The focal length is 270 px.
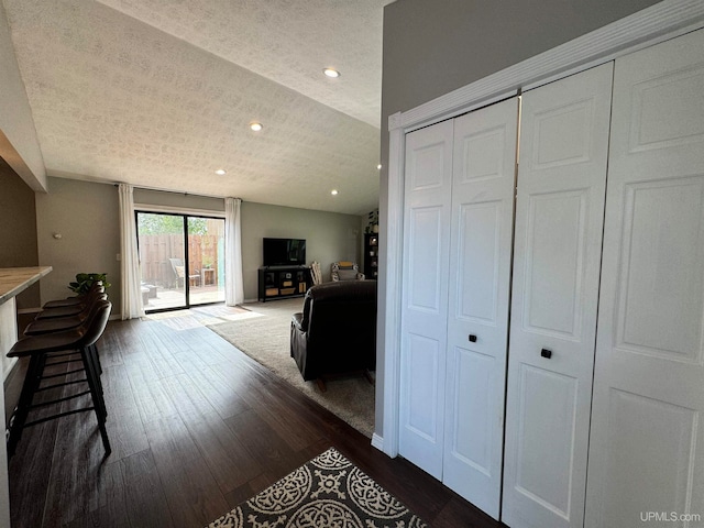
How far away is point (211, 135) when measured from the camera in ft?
13.6

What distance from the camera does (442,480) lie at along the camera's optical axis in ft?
5.23

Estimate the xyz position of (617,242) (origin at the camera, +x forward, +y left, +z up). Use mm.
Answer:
(1028, -1001, 81)

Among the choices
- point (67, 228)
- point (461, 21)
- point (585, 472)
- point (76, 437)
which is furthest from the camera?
point (67, 228)

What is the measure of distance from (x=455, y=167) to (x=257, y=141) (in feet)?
13.1

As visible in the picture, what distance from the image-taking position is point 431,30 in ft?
5.06

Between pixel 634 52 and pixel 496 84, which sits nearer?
pixel 634 52

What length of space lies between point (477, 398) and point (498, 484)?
410 mm

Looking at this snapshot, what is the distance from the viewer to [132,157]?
14.3 ft

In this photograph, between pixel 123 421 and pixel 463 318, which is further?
pixel 123 421

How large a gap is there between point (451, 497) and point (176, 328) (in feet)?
15.6

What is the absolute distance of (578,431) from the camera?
3.74 ft

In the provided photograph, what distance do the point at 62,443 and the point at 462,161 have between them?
3.15 meters

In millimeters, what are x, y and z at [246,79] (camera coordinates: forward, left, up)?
(3246, 1250, 2192)

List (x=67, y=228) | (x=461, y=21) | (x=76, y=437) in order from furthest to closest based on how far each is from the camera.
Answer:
(x=67, y=228), (x=76, y=437), (x=461, y=21)

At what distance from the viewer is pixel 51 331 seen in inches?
84.6

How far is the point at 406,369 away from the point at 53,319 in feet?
10.4

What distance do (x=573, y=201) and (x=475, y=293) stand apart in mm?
575

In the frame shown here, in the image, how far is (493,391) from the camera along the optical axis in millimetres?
1380

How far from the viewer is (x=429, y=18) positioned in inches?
60.9

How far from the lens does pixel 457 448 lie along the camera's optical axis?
153 centimetres

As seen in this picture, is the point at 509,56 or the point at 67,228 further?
the point at 67,228

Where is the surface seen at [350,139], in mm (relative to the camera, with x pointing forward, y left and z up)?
(4961, 30, 2270)
